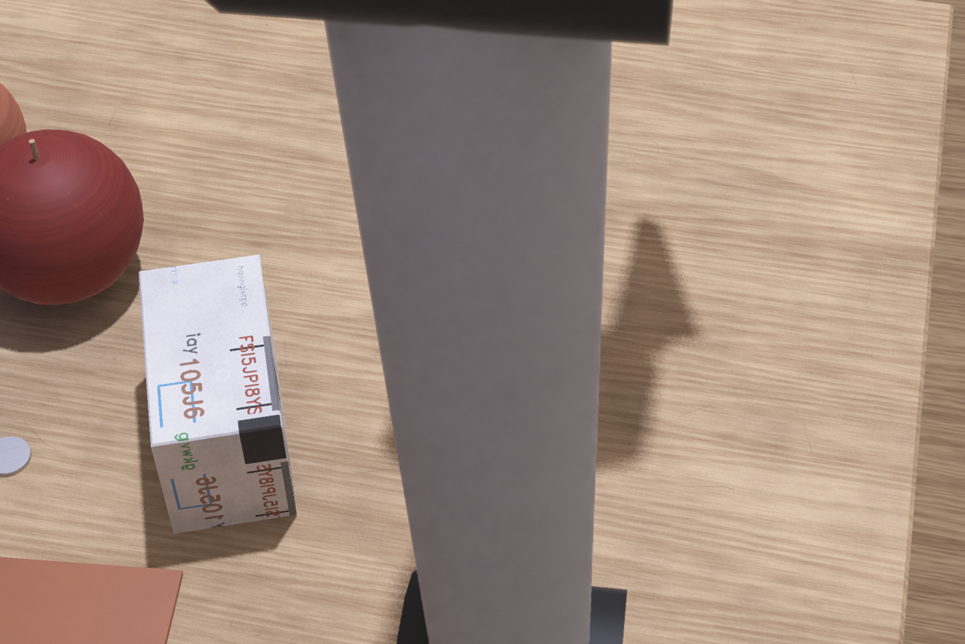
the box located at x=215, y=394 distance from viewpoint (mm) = 700
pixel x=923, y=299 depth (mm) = 806
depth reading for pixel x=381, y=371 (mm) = 784
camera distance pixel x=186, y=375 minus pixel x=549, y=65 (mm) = 425
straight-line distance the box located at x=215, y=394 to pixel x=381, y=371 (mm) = 104
